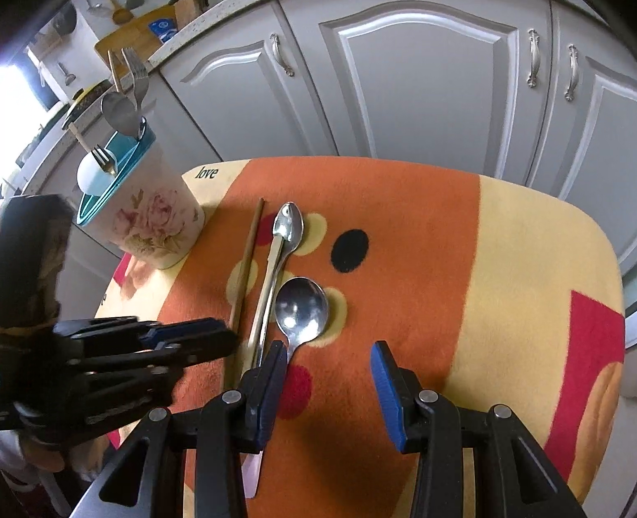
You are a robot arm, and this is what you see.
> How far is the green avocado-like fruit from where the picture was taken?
Not in view.
> please estimate depth for pixel column 152, row 269
265 millimetres.
> Is there a floral holder in this image?
Yep.
> whats closer to the camera pixel column 443, row 279 or pixel column 166, row 266
Pixel column 443, row 279.
